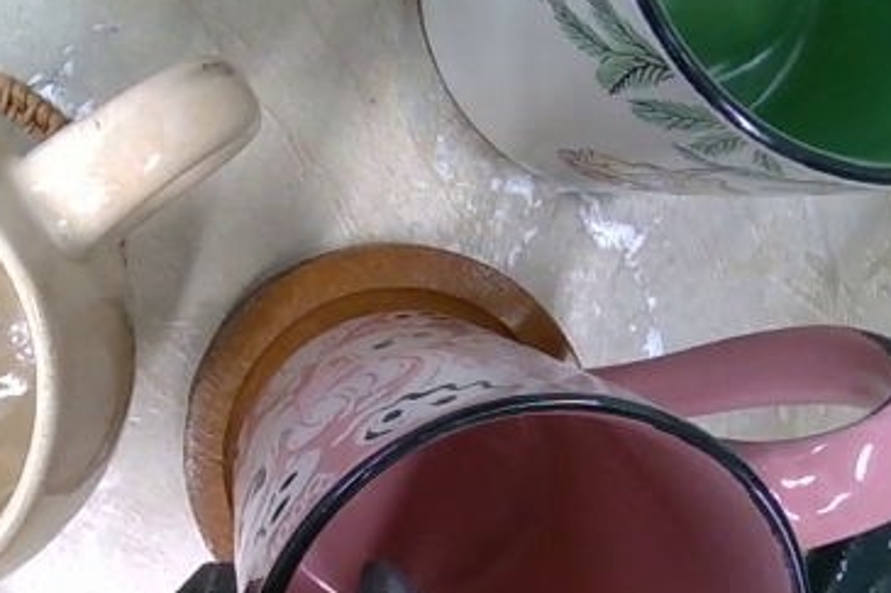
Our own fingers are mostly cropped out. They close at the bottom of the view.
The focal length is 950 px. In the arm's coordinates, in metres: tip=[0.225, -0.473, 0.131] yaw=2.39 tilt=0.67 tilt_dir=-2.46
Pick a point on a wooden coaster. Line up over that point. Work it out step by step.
Wooden coaster: pixel (269, 330)
Where the gripper would land: (299, 582)
Offset right in the image ≈ -0.001 m
Offset up in the image ≈ 0.032 m
Image right, in the arm's axes = (cos(yaw), sin(yaw)) = (cos(2.39), sin(2.39)) = (-0.731, 0.683)
Image up, in the arm's axes = (-sin(yaw), cos(yaw)) = (-0.683, -0.731)
Move = offset right * image right + offset up * image up = -0.001 * (-0.731, 0.683) + 0.032 * (-0.683, -0.731) = (-0.021, -0.024) m
New position = tip + move = (0.225, -0.473) + (-0.021, -0.024) = (0.204, -0.497) m
Length of the move = sqrt((-0.021)^2 + (-0.024)^2) = 0.032 m
Lined up to begin with (within 0.02 m)? 0.032 >= 0.02, so no
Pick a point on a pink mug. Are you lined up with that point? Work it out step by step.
Pink mug: pixel (535, 564)
Where the gripper would land: (299, 582)
Offset right in the image ≈ 0.058 m
Offset up in the image ≈ -0.018 m
Image right, in the arm's axes = (cos(yaw), sin(yaw)) = (cos(2.39), sin(2.39)) = (-0.731, 0.683)
Image up, in the arm's axes = (-sin(yaw), cos(yaw)) = (-0.683, -0.731)
Move = offset right * image right + offset up * image up = 0.058 * (-0.731, 0.683) + (-0.018) * (-0.683, -0.731) = (-0.030, 0.053) m
New position = tip + move = (0.225, -0.473) + (-0.030, 0.053) = (0.195, -0.420) m
Length of the move = sqrt((-0.030)^2 + 0.053^2) = 0.061 m
Lined up (within 0.02 m)? 0.061 >= 0.02, so no
